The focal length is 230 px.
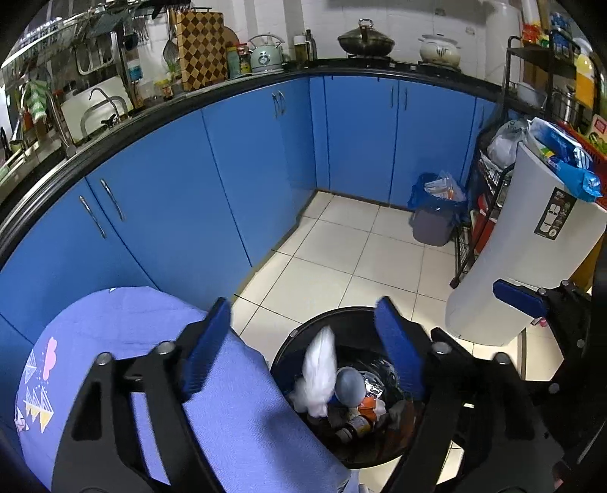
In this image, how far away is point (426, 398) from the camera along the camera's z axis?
2.19 inches

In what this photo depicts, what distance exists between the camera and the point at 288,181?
1.05 metres

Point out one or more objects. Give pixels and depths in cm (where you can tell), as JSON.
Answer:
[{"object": "blue bag", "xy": [422, 200], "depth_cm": 95.2}, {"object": "tiled floor", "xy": [342, 258], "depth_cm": 106.8}, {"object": "crumpled white tissue", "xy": [317, 372]}, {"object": "purple cloth", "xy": [133, 341], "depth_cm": 21.6}, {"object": "white appliance", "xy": [531, 247]}, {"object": "black round trash bin", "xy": [288, 341], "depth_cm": 27.9}]

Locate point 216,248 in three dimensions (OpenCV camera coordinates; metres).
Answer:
(-0.297, 0.015, 0.768)

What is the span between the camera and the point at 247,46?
1007mm

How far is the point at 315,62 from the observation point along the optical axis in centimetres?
124.7

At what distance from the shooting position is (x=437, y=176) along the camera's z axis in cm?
99.1

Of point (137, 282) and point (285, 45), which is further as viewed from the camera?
point (285, 45)

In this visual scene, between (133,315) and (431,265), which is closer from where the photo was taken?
(133,315)

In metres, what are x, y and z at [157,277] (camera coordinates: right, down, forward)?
(-0.403, 0.092, 0.557)

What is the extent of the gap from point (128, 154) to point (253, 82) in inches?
19.93

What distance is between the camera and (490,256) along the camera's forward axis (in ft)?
1.76

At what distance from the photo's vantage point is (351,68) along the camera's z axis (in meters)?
0.84

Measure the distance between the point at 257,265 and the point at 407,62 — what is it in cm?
145.8

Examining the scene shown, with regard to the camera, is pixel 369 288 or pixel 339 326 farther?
pixel 369 288

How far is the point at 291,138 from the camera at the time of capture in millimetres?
991

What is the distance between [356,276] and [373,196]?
1.813ft

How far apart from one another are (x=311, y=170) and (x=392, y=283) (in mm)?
764
